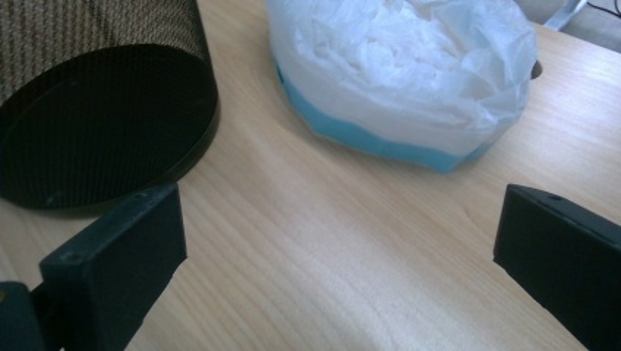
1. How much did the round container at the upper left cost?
I can't tell its price from the photo.
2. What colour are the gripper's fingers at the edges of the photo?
Black or very dark
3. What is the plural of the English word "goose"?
Geese
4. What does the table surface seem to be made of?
It seems to be made of wood or a wood-look laminate.
5. How far off is pixel (188, 204) from whoever took this picture?
~0.235m.
6. Depth of pixel (229, 288) from the viewer?
~0.199m.
7. Judging from the image, how far is pixel (229, 288) from the bag at (399, 72)?
~0.212m.
